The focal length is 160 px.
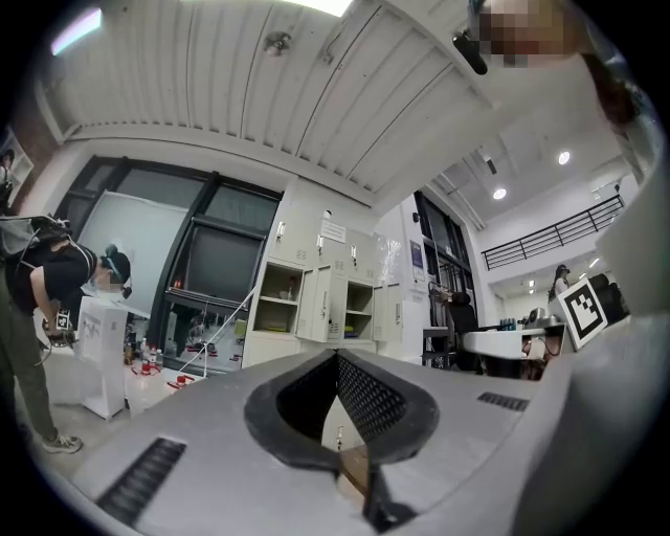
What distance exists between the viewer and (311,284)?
951mm

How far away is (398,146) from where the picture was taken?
1461mm

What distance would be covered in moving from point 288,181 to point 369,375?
6.879 ft

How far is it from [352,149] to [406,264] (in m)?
1.730

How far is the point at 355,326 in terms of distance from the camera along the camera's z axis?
1415 mm

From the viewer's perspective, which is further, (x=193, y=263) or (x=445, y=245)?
(x=445, y=245)

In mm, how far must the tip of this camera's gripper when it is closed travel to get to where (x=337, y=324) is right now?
974

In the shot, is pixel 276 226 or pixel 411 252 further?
pixel 411 252

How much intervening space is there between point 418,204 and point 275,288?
407.4 cm

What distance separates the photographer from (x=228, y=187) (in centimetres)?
174.1

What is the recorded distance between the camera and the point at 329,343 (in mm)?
962

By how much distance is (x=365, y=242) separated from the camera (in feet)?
4.467

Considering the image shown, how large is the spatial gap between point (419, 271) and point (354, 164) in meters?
1.852

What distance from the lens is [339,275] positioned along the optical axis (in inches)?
45.01

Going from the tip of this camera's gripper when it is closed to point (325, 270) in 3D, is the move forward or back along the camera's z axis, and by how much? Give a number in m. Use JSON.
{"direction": "forward", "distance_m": 0.788}

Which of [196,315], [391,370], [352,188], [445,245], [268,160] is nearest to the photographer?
[391,370]

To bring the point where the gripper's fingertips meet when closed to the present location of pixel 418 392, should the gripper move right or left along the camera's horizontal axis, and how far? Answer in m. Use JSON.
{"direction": "right", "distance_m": 0.026}

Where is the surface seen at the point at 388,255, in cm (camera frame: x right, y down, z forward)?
(52.2, -12.8, 151.7)

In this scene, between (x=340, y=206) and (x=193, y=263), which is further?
(x=340, y=206)

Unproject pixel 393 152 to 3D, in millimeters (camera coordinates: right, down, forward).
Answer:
(669, -1375, 1550)

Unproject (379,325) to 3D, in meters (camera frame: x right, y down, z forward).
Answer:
(0.323, 0.421, 1.119)

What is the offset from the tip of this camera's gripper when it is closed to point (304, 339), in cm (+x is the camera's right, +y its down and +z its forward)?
(-20.3, 37.8, 79.0)

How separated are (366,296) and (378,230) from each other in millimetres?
1156

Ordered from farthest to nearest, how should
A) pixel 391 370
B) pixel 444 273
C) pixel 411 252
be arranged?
pixel 444 273 → pixel 411 252 → pixel 391 370

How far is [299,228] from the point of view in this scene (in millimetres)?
1099

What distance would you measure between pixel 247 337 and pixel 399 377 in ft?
3.029

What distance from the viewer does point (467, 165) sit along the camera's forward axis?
126.44 inches
